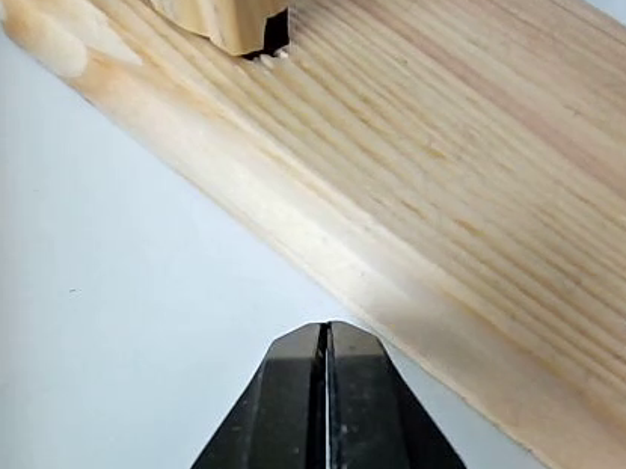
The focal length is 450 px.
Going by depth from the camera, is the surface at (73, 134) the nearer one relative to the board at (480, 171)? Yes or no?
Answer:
no
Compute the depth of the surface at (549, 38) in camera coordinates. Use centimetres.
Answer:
~16.5 cm
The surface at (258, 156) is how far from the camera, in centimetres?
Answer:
~12.3 cm
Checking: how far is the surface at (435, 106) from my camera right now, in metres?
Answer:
~0.137 m
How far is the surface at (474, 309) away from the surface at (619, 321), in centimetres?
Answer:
~3.4 cm
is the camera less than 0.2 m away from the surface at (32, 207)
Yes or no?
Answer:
yes
